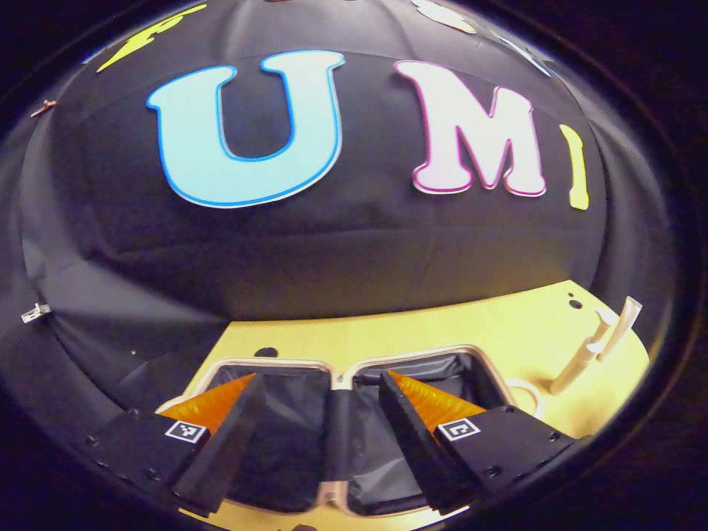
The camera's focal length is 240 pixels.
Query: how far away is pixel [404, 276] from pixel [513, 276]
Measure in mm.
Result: It's about 323 mm.
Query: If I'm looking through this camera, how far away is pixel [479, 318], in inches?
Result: Somewhere near 20.9 in.
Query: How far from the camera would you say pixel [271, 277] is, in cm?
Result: Close to 45.5 cm.
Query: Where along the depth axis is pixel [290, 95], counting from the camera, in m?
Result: 0.258 m or so.
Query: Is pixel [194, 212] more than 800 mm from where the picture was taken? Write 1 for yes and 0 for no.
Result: 0
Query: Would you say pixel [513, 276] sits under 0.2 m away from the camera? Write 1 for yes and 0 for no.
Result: 0
